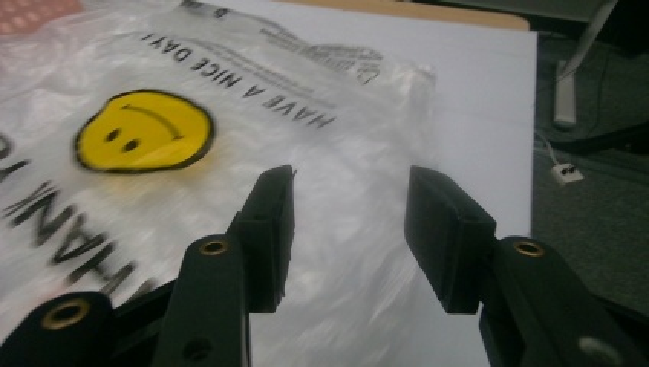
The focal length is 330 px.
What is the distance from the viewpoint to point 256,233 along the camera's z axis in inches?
3.00

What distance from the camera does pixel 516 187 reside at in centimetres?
19.9

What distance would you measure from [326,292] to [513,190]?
0.128 metres

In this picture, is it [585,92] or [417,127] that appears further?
[585,92]

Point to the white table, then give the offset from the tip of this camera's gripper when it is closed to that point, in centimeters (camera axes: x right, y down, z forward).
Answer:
[476, 100], offset (11.2, -7.5, 14.9)

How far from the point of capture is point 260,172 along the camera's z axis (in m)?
0.214

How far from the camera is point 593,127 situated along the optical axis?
49.04 inches

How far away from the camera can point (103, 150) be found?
8.83 inches

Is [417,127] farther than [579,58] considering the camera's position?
No

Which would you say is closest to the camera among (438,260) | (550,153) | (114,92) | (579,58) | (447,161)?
(438,260)

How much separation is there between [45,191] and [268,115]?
0.153m

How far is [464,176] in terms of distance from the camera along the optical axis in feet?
0.674

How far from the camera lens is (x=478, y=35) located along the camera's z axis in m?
0.332

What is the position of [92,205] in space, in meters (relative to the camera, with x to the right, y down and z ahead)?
(-0.141, 0.013, 0.202)

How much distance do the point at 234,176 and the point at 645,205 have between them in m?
1.310

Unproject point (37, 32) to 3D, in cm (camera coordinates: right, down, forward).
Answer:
(-30.5, -16.2, 35.3)

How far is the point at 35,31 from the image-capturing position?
35.4cm

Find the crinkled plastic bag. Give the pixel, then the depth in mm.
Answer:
[231, 129], 241 mm

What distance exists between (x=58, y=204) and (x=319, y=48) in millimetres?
236
